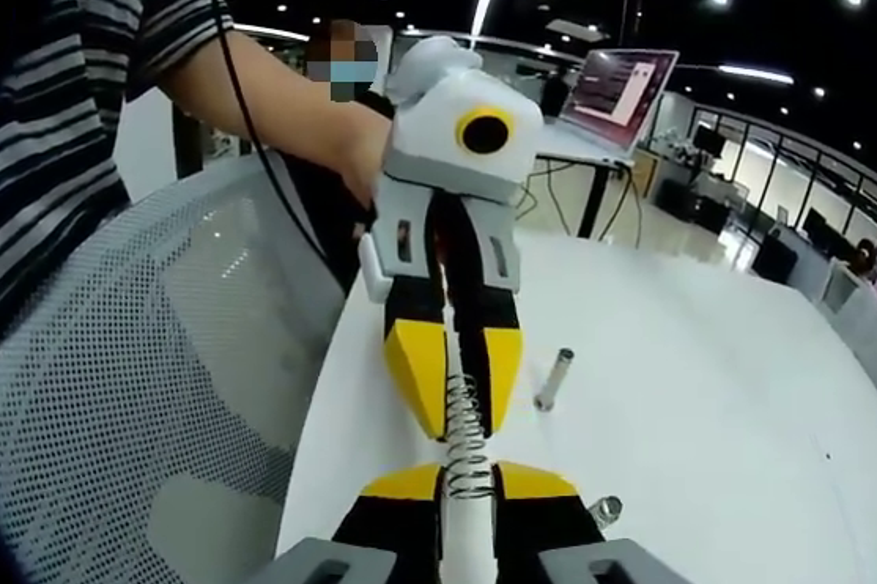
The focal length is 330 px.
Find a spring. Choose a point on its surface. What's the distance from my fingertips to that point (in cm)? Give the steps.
Where the fingertips would meet: at (467, 474), depth ≈ 12.5 cm
Spring: at (469, 476), depth ≈ 12.1 cm
Ahead = object depth - fingertip depth = 12.1 - 12.5 = -0.4 cm
Right of the fingertips ≈ 0.1 cm
Down from the fingertips ≈ -0.1 cm
Straight-line distance = √(ahead² + right² + down²) = √((-0.4)² + 0.1² + (-0.1)²) = 0.4 cm
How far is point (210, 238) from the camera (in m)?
0.18
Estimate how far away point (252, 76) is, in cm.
18.1
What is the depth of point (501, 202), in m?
0.18
